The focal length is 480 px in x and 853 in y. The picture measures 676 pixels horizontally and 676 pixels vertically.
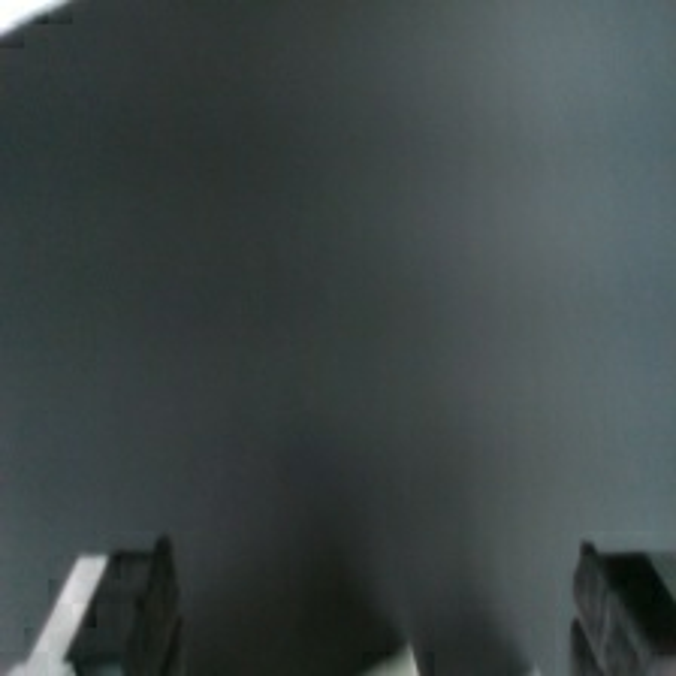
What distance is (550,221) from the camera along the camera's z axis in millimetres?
159

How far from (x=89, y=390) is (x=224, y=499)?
0.046 metres

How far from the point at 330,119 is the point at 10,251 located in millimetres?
101

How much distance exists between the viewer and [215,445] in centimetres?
15.5

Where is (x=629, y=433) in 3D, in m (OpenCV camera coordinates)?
(0.099, 0.020, 0.166)

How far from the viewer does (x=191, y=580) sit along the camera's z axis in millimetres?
157

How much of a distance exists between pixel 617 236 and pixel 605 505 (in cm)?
5.2

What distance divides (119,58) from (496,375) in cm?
13.2

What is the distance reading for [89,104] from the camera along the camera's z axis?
0.145 m

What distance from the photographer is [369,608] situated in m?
0.163

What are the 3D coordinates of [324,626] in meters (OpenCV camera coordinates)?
(-0.006, 0.056, 0.162)

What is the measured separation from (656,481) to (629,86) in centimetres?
7.7

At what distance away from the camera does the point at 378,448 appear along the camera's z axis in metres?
0.160

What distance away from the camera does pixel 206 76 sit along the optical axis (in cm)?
14.7

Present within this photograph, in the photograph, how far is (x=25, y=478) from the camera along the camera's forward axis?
0.494ft

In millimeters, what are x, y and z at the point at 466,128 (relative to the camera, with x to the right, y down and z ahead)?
(40, -37, 155)

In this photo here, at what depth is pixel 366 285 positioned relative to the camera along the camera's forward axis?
0.156 m
